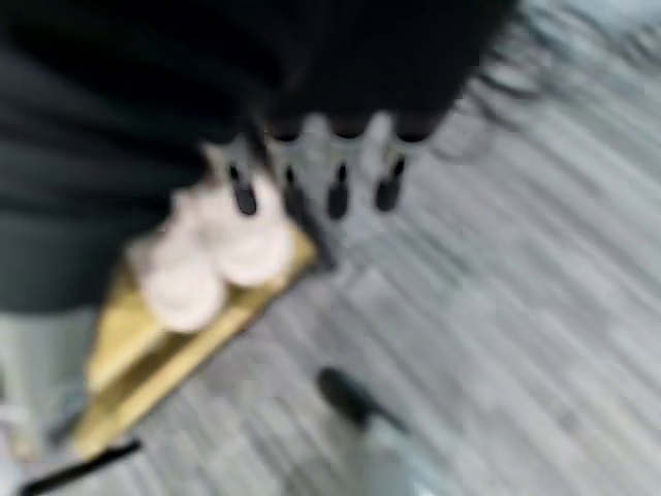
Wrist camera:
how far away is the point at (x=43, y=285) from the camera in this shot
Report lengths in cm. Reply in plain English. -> 15.1 centimeters from the camera.
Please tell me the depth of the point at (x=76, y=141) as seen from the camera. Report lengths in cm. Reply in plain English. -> Its depth is about 9.3 centimeters.
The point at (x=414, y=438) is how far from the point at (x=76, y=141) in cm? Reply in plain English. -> Best guess: 62.1 centimeters.
